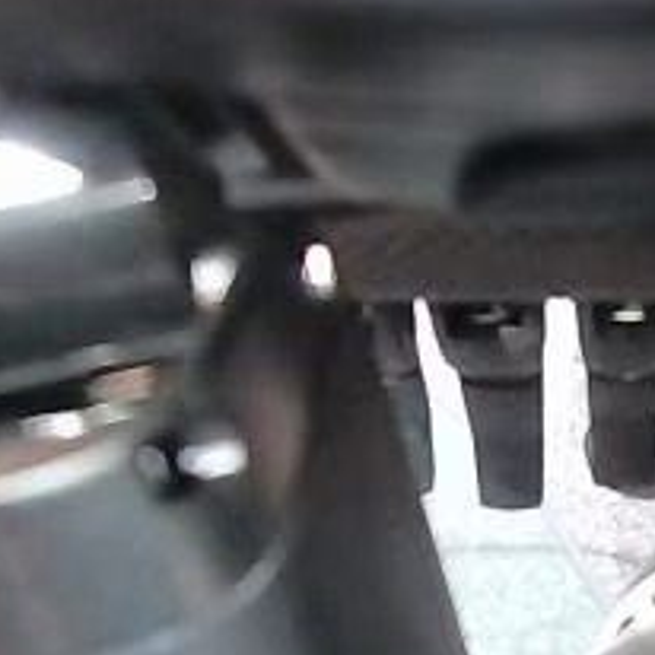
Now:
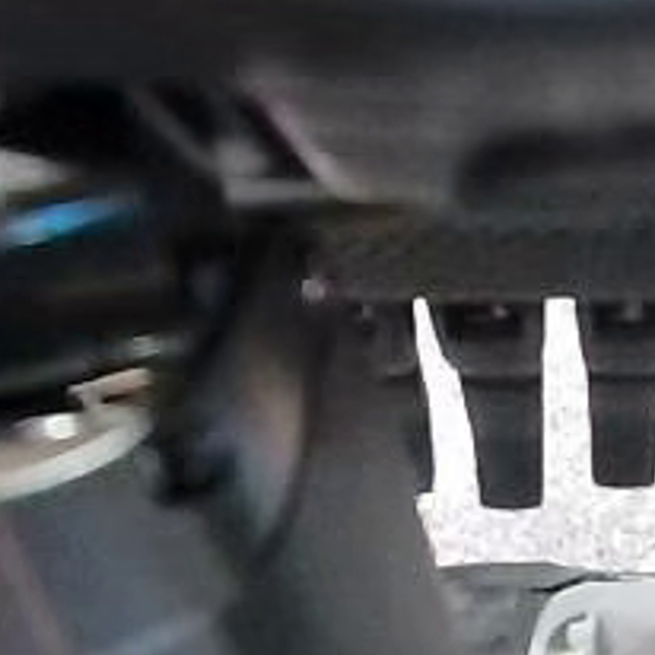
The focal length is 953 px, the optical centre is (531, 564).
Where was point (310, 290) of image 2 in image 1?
on the gripper
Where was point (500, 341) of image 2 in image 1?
on the gripper
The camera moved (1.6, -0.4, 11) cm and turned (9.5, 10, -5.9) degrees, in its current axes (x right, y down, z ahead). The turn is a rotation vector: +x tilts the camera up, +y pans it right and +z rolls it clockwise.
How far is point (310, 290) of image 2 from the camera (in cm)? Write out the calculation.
In image 1: it moves with the camera, so can't triangulate
Depth by eye ≈ 6.1 cm
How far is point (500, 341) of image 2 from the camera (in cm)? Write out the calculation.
In image 1: it moves with the camera, so can't triangulate
Depth by eye ≈ 11.5 cm
